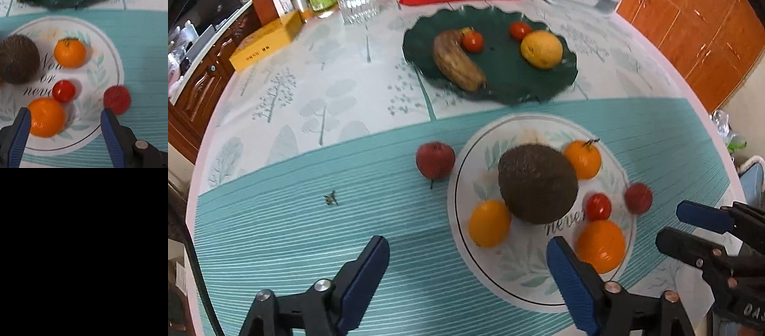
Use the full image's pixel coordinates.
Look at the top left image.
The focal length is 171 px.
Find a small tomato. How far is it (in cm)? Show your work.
Position in the image: (64, 90)
Opposite edges: (54, 84), (74, 98)
Apparent size = √((74 - 54)² + (98 - 84)²) = 24 px
Real size ≈ 2.8 cm
Depth = focal length · real size / apparent size = 171 · 2.8 / 24 = 19.9 cm
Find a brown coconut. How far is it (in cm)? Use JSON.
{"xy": [16, 59], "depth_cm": 19.0}
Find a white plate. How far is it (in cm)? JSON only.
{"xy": [93, 68], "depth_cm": 22.1}
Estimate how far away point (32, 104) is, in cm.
18.3
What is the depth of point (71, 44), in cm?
20.3
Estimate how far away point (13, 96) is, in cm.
22.6
